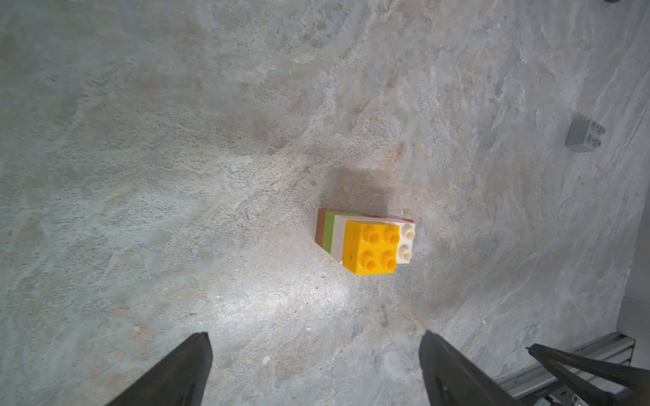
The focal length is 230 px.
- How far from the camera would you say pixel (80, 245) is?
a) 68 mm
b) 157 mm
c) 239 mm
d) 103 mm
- b)
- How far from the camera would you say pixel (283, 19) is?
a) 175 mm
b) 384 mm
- a)
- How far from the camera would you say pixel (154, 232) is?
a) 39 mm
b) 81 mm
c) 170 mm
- c)
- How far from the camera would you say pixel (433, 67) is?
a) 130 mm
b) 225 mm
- b)
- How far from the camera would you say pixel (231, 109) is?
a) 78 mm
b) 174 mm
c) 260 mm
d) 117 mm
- b)
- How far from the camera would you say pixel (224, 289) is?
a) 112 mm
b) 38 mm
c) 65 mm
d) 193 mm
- d)
